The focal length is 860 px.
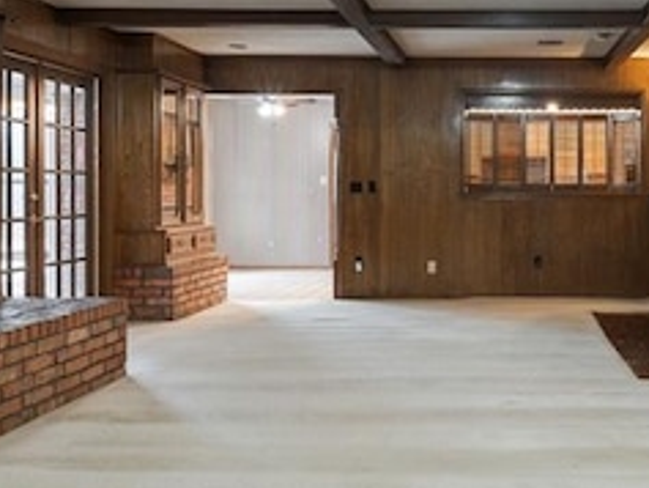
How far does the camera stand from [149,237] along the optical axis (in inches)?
298

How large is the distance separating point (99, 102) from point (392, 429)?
15.5 feet

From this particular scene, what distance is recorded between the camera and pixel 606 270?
7958mm

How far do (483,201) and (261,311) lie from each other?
2.31m

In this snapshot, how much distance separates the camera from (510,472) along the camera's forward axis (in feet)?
10.2

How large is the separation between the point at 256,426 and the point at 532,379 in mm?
1526

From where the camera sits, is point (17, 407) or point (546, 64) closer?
point (17, 407)

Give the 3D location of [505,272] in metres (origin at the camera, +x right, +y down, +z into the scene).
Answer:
(1.78, 0.28, 8.19)

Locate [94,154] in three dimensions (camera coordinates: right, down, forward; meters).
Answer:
(-1.78, -0.73, 7.50)

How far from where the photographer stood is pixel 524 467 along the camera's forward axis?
3145 millimetres

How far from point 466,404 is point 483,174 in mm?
4507

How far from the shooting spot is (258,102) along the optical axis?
39.5ft

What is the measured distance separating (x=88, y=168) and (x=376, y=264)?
2.66 m

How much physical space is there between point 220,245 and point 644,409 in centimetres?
900

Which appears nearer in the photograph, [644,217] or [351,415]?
[351,415]

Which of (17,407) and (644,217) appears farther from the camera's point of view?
(644,217)

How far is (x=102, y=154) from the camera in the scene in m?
7.57

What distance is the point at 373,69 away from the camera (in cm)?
829

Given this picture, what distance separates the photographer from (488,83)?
805 cm

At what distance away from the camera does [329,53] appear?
8.15 metres

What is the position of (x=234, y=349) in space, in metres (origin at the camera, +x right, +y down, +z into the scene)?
(-0.54, 0.68, 5.88)
